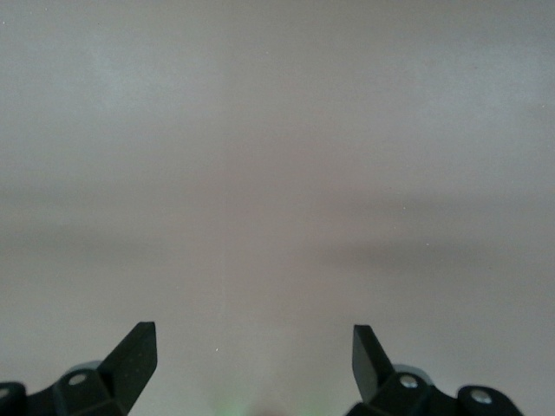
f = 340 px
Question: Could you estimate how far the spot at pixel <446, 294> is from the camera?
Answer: 60.3 cm

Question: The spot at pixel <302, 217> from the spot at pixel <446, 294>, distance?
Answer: 30.0 cm

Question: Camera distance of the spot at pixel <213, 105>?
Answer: 52.0 cm

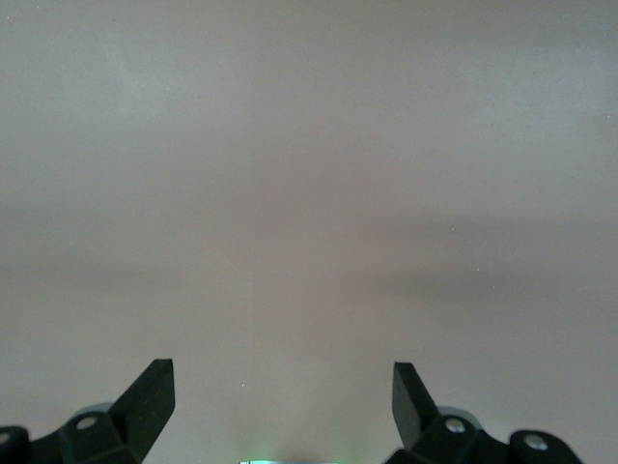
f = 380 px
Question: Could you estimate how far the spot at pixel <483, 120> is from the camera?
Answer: 52.7 cm

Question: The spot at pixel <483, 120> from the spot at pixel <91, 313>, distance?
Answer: 66.2 cm

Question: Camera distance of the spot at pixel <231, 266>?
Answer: 57.3 cm

